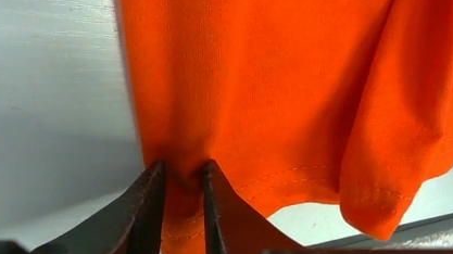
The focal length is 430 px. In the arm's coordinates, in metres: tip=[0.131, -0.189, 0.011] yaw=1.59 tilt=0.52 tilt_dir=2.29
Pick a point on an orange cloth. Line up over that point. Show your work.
Orange cloth: at (322, 10)
Going straight down, the gripper lands at: (172, 180)
Gap right in the picture ~ 0.054 m
Gap up in the picture ~ 0.057 m
Picture right, in the arm's axes = (cos(yaw), sin(yaw)) = (cos(1.59), sin(1.59)) = (-0.019, 1.000)
Picture up, in the arm's axes = (-sin(yaw), cos(yaw)) = (-1.000, -0.019)
Move = gap right * picture right + gap up * picture up = 0.054 * (-0.019, 1.000) + 0.057 * (-1.000, -0.019) = (-0.058, 0.053) m
New position = tip + move = (0.131, -0.189) + (-0.058, 0.053) = (0.073, -0.136) m
Length of the move = sqrt((-0.058)**2 + 0.053**2) = 0.079 m
Lined up to begin with (within 0.02 m)? 0.079 >= 0.02, so no
